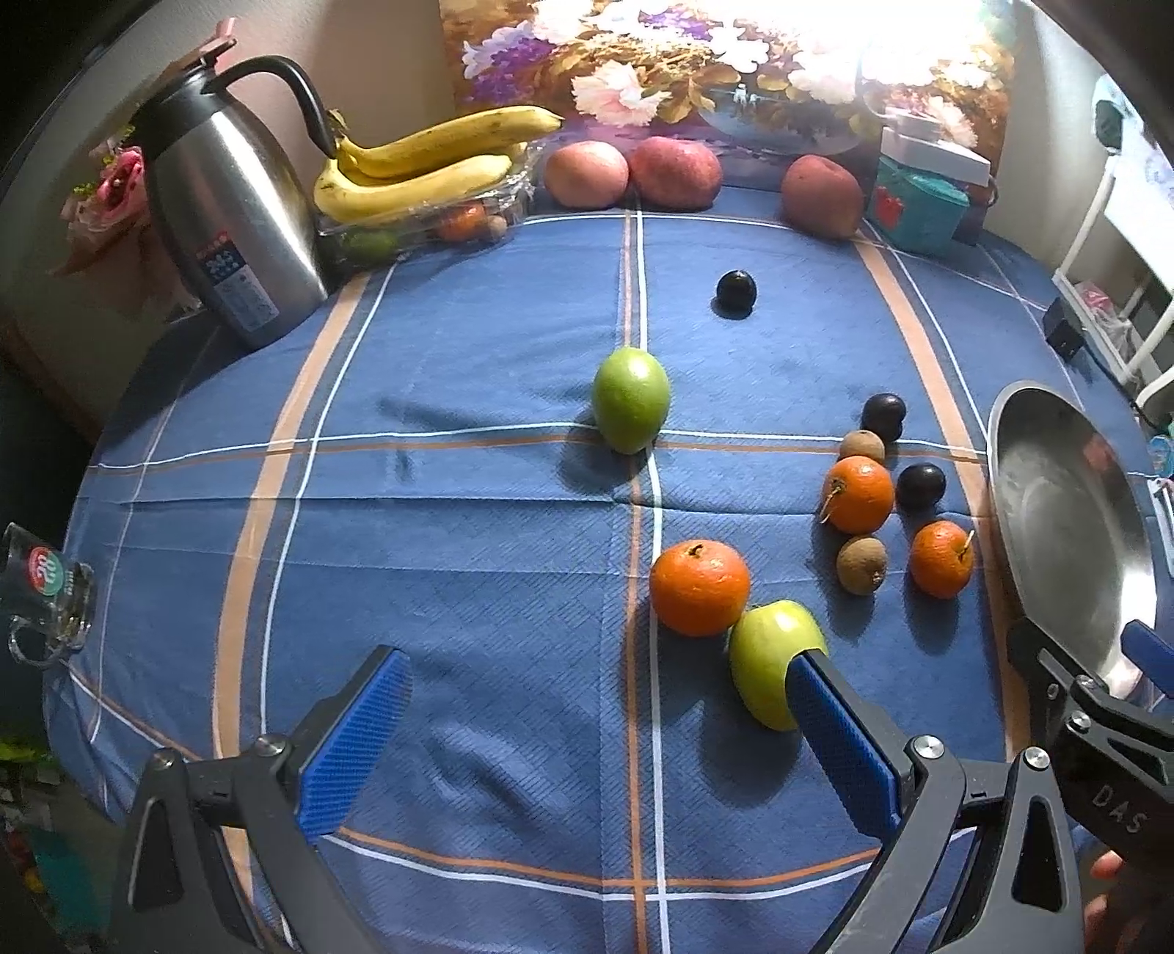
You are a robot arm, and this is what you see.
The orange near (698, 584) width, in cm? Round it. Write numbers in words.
four centimetres

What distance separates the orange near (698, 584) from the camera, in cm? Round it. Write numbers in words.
sixteen centimetres

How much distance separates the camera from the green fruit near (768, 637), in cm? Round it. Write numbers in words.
fifteen centimetres

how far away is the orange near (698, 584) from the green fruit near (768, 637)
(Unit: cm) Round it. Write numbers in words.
three centimetres

